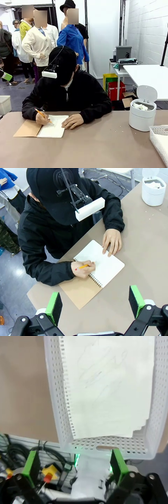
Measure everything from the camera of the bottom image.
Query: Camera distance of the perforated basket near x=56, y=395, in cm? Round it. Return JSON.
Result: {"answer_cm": 24}
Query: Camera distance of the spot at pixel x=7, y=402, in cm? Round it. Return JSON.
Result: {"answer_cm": 35}
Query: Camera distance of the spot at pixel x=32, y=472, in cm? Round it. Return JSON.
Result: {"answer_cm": 10}
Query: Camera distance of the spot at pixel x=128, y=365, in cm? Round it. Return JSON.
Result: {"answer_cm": 23}
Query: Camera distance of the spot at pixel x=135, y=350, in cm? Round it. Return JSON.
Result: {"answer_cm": 22}
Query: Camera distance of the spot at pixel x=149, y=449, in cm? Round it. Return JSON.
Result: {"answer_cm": 26}
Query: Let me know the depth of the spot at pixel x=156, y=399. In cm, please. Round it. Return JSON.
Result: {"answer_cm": 23}
